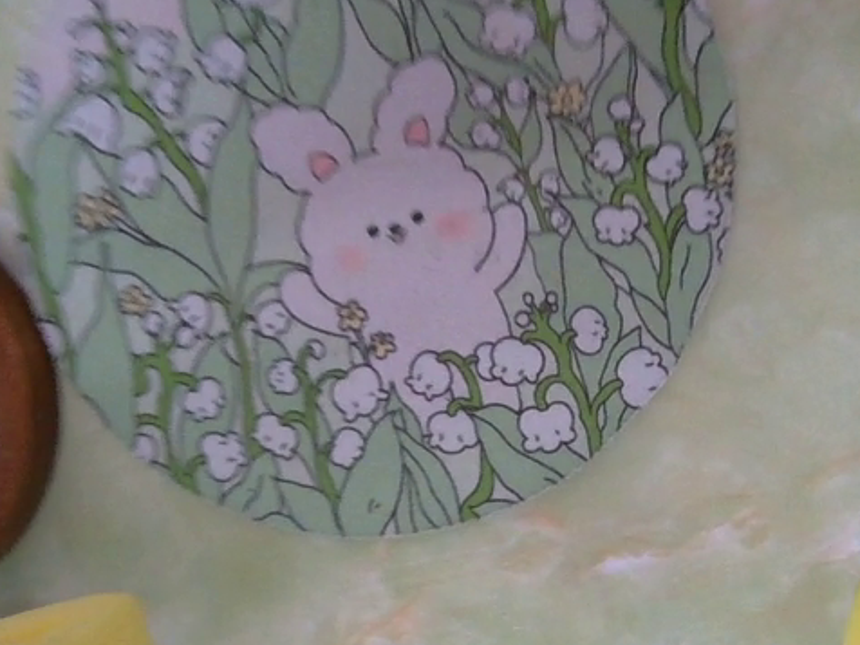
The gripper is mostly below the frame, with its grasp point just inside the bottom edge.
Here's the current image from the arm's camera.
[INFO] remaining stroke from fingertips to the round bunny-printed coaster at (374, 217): 4.0in.
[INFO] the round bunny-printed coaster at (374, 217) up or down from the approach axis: Up.
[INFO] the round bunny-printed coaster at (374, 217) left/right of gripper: Left.
